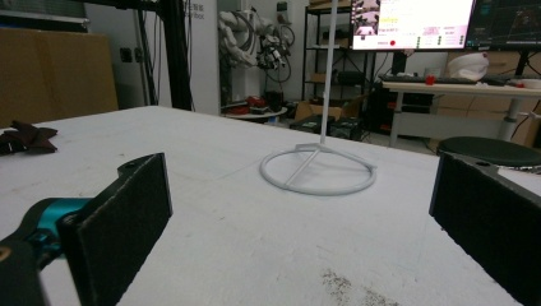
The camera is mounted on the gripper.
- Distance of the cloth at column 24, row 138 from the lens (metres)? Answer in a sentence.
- The cloth at column 24, row 138 lies at roughly 0.40 meters from the camera.
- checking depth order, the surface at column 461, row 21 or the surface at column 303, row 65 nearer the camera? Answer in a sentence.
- Checking the surface at column 461, row 21 against the surface at column 303, row 65, the one with less depth is the surface at column 461, row 21.
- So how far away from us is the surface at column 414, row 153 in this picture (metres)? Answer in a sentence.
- Seen from the camera, the surface at column 414, row 153 lies at a depth of 0.39 meters.
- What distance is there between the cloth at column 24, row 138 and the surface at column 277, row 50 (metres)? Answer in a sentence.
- The cloth at column 24, row 138 and the surface at column 277, row 50 are 3.08 meters apart.
